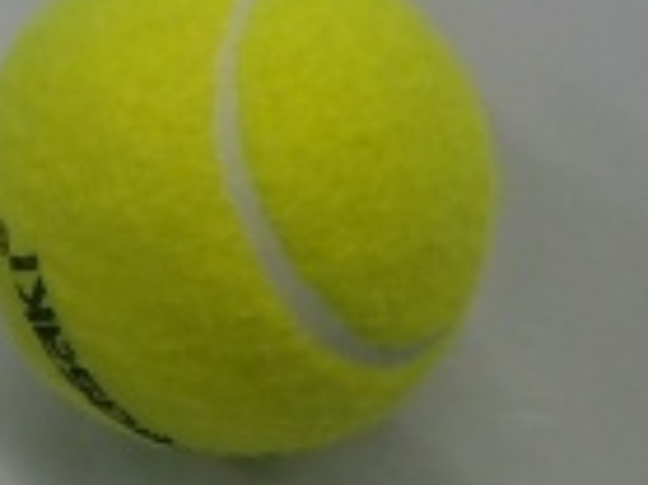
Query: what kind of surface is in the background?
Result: plain, smooth grey surface
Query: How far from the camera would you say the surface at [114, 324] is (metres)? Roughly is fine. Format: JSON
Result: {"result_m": 0.11}
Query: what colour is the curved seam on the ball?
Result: white or light grey
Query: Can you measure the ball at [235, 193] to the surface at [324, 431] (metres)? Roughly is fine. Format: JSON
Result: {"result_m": 0.03}
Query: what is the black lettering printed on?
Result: the tennis ball
